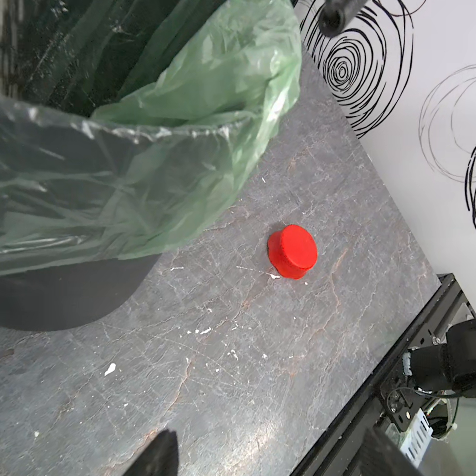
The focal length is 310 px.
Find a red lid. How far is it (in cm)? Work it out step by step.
Position in the image: (291, 243)
Edges: (278, 231), (307, 270)
Size in the image = √((307 − 278)² + (270 − 231)²) = 49 px
Physical size ≈ 6.4 cm
Distance from the camera = focal length × physical size / size in the image = 310 × 6.4 / 49 = 40.5 cm
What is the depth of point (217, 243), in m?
0.388
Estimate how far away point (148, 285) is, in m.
0.321
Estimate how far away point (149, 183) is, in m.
0.098
